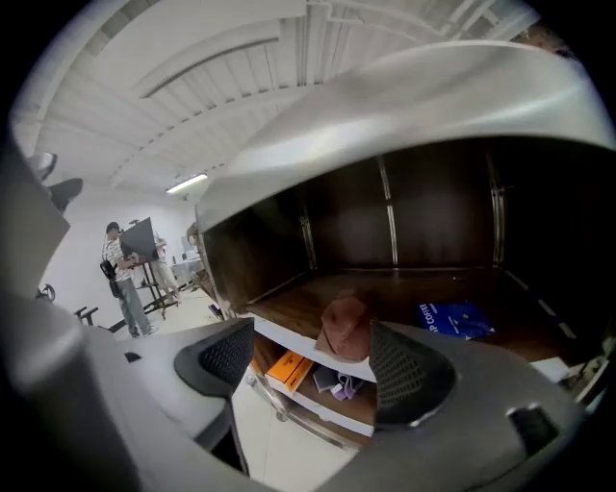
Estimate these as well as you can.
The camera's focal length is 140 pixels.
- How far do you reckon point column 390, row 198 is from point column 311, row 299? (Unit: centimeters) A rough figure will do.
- 41 cm.
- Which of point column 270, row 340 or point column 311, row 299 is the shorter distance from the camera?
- Point column 311, row 299.
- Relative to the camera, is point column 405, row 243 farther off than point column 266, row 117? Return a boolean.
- False
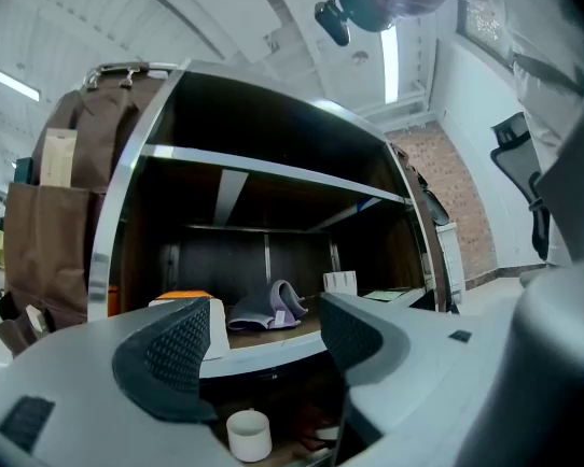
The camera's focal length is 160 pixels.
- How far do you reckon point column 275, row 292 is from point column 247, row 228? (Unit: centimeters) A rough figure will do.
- 38 cm.
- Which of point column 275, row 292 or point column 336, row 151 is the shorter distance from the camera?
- Point column 275, row 292.
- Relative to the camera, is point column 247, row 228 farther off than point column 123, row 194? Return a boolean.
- True
